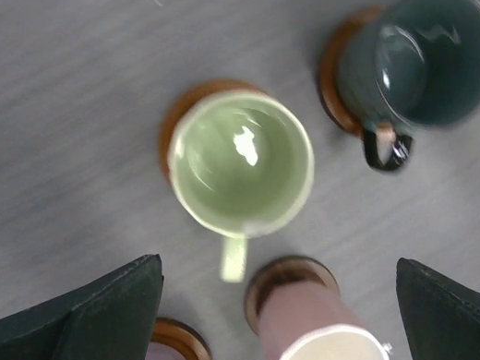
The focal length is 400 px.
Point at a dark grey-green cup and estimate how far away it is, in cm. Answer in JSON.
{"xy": [424, 59], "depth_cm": 33.5}
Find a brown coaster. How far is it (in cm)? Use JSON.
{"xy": [187, 97], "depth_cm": 31.4}
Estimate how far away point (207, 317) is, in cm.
36.3
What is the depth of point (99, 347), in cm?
9.9
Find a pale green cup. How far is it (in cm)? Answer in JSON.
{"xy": [242, 165], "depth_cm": 32.9}
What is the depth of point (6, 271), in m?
0.320
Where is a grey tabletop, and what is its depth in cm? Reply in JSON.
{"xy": [31, 127], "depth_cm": 30.1}
